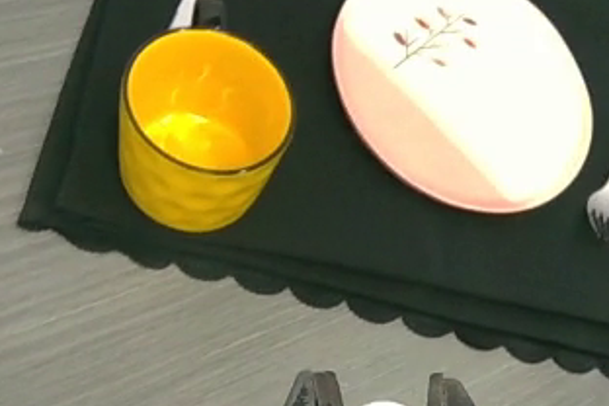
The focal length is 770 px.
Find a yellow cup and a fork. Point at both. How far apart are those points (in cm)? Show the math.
Yellow cup: at (203, 98), depth ≈ 45.2 cm
Fork: at (604, 213), depth ≈ 57.7 cm
Difference across the image ≈ 27.4 cm
Depth difference = 57.7 − 45.2 = 12.5 cm
Distance = √(difference across the image² + depth difference²) = √(27.4² + 12.5²) = 30.1 cm
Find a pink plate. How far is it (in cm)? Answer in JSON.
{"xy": [465, 92], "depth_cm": 56.2}
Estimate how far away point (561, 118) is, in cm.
58.6
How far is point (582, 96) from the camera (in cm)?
60.0
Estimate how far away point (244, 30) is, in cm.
51.2
